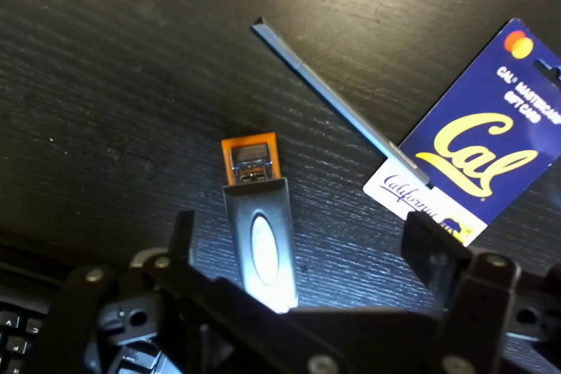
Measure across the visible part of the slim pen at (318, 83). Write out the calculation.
True size ≈ 15.1 cm
Endpoints: (255, 22), (424, 185)
Size in the image = √((424 − 255)² + (185 − 22)²) = 235 px
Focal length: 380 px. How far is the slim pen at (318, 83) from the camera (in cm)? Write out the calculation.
Depth = focal length × true size ÷ size in the image = 380 × 15.1 ÷ 235 = 24.4 cm
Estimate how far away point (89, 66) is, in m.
0.24
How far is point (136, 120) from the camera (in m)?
0.25
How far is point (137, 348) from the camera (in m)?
0.28
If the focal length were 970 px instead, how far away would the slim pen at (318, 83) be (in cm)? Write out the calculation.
Depth = focal length × true size ÷ size in the image = 970 × 15.1 ÷ 235 = 62.3 cm
